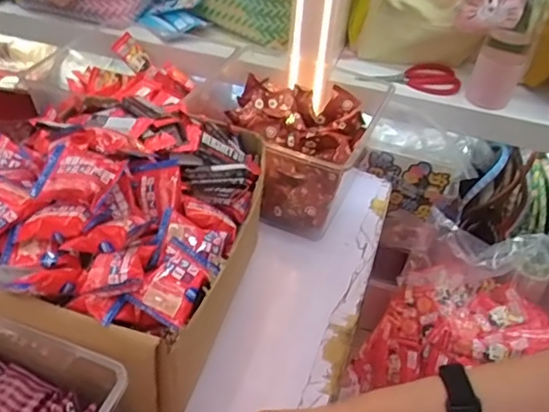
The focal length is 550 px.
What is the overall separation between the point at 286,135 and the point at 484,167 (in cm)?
39.4

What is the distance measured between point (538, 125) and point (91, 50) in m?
0.805

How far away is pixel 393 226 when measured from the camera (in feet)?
3.236

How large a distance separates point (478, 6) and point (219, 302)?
1.869ft

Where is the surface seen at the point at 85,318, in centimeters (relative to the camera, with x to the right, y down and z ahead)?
(-15.4, 9.2, 44.4)

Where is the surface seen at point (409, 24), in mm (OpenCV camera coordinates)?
(216, -291, 874)

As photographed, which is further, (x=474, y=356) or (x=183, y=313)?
(x=474, y=356)

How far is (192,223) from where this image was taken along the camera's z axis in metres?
0.513

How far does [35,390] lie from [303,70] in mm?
626

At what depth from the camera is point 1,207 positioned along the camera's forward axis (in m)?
0.455

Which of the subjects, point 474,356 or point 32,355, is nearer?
point 32,355

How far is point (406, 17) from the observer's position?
0.868 meters

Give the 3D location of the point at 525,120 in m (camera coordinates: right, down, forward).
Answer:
(0.385, -0.132, 0.838)

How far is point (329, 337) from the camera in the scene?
2.134ft

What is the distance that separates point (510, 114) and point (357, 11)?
1.049 feet

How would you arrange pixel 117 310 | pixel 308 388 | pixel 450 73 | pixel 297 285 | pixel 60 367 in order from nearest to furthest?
pixel 117 310 → pixel 60 367 → pixel 308 388 → pixel 297 285 → pixel 450 73

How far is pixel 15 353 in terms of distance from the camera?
49.1 centimetres

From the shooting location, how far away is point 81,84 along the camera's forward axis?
2.896 ft

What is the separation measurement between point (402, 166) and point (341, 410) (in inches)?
21.44

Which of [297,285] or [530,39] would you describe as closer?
[297,285]

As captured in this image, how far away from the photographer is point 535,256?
3.007 ft

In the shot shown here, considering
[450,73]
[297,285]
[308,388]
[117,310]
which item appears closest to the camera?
[117,310]

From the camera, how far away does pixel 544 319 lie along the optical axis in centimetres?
95.4
